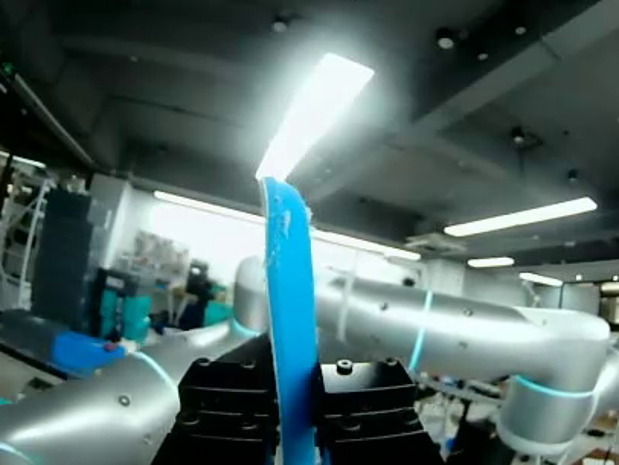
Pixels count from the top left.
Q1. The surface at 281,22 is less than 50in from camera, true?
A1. Nope.

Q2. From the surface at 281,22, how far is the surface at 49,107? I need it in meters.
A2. 3.117

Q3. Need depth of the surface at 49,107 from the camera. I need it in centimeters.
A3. 280.4

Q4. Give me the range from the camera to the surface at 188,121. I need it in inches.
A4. 144.9

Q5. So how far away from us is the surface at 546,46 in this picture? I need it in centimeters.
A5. 120.6

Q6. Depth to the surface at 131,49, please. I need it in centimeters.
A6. 240.2

